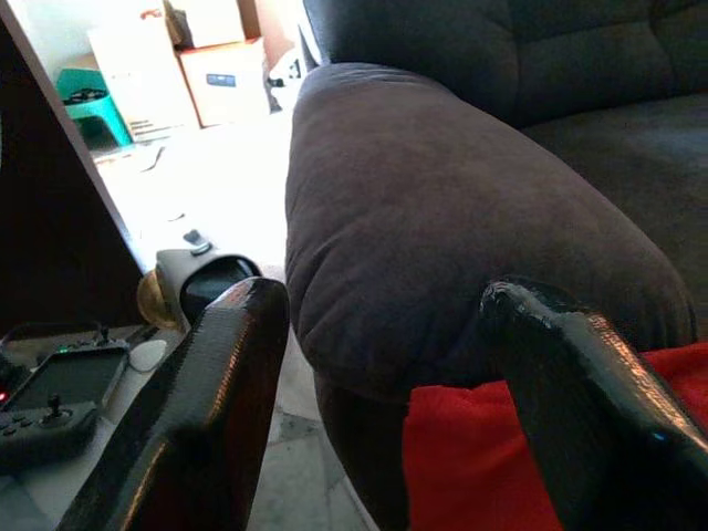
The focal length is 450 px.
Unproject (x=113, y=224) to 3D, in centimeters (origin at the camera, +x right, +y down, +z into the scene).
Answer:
(-53.8, -9.0, 98.2)

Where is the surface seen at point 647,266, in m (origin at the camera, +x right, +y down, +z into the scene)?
(0.174, 0.001, 0.264)

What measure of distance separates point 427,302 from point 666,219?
34.3cm

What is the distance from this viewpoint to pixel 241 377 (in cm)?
6.6

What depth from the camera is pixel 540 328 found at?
7.7cm

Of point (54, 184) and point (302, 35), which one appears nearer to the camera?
point (302, 35)

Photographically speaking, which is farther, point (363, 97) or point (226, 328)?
point (363, 97)

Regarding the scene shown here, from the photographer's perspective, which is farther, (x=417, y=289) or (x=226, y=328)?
(x=417, y=289)

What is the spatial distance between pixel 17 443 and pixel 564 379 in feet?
1.41

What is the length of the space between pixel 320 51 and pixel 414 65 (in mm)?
162

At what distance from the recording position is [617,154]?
554 mm

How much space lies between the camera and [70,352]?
498mm

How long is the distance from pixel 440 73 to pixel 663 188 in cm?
35.4

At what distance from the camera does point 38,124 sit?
867 millimetres

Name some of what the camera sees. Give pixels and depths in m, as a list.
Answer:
- red cloth (476,464): 0.199 m

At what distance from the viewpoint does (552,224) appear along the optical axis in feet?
0.85

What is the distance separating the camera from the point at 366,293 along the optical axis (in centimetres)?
24.2

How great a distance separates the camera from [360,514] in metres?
0.70
